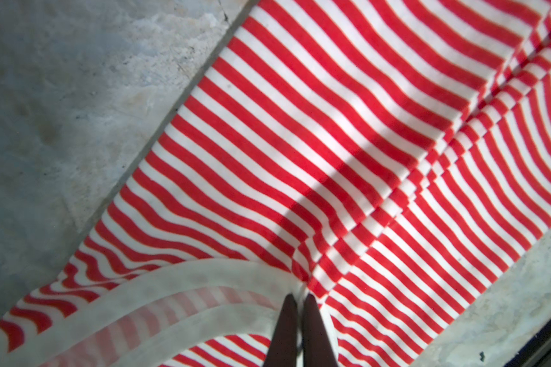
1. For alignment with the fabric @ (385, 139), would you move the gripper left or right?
right
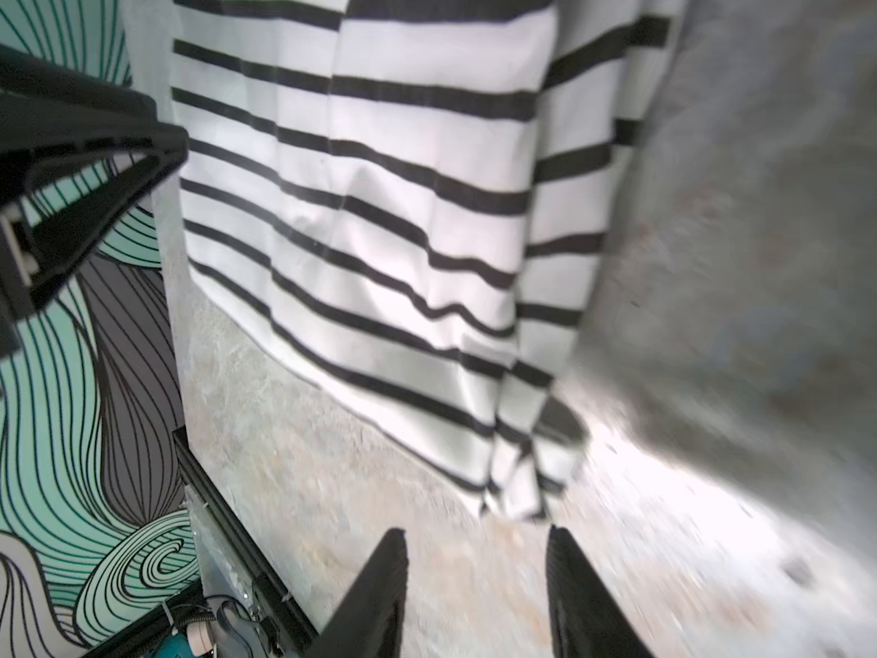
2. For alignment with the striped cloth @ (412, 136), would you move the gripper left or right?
left
